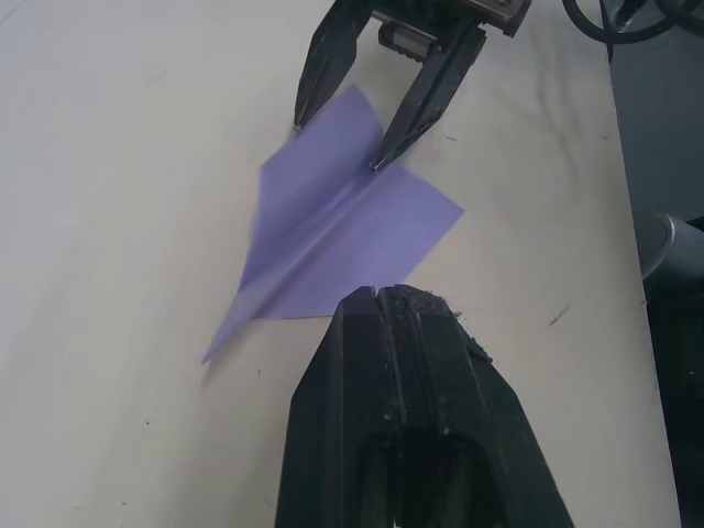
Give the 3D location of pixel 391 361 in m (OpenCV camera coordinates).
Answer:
(0.006, 0.015, 0.064)

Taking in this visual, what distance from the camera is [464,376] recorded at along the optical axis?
6.3 centimetres

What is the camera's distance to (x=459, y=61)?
7.19 inches

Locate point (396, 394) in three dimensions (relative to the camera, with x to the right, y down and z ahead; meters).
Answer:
(0.006, 0.018, 0.060)

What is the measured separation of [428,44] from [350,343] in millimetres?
171

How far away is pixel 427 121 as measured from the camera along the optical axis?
0.18 m

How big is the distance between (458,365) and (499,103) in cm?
25.5

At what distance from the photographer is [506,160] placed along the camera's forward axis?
9.97 inches

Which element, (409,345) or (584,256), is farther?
(584,256)

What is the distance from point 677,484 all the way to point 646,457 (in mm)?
14

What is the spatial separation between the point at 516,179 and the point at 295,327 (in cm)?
15.1

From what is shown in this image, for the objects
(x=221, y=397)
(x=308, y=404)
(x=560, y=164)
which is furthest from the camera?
(x=560, y=164)

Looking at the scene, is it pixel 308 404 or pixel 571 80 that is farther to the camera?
pixel 571 80

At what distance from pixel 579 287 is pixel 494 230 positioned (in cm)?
5.0

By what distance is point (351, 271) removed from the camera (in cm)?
20.0

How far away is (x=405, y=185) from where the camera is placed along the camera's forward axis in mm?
224

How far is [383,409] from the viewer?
0.06 metres

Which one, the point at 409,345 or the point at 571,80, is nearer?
the point at 409,345

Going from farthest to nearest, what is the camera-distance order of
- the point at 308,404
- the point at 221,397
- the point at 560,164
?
the point at 560,164 > the point at 221,397 > the point at 308,404

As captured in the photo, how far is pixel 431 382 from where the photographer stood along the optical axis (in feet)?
0.20

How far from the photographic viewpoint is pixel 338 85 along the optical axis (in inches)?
8.36

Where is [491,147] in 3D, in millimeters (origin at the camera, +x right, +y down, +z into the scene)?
(82, -69, 257)

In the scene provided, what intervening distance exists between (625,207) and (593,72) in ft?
0.38
